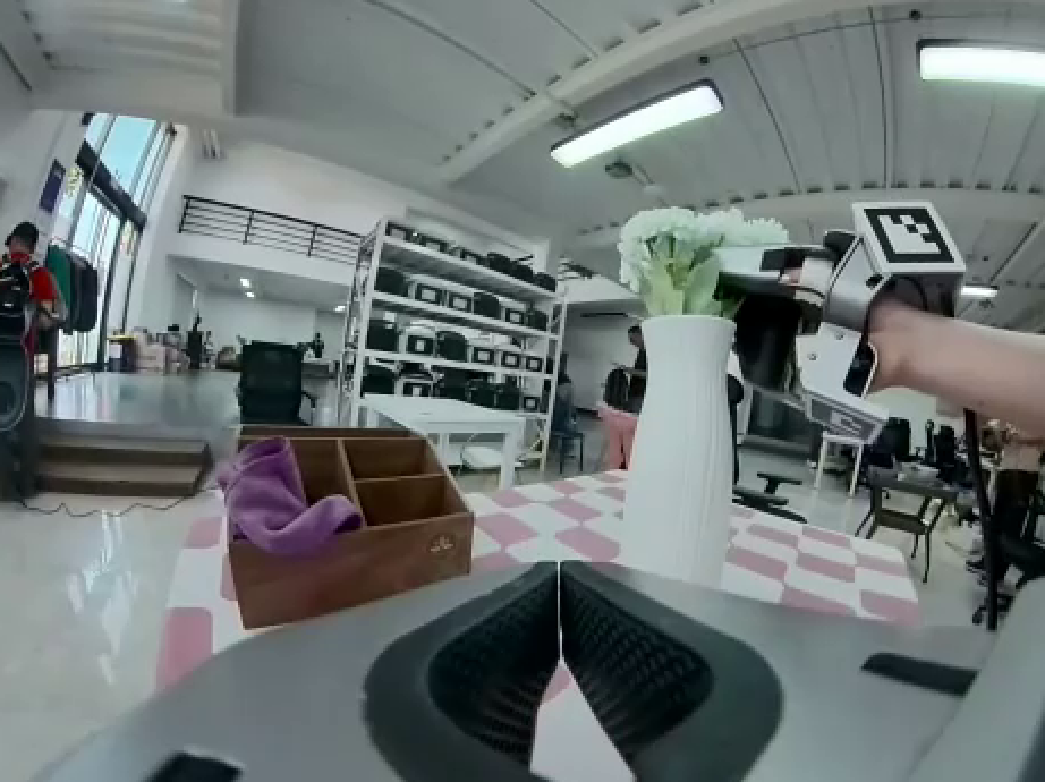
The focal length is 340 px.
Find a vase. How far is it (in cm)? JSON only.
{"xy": [678, 486], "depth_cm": 21.5}
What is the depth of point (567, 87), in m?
1.669
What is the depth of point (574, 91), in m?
1.642
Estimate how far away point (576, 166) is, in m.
2.731
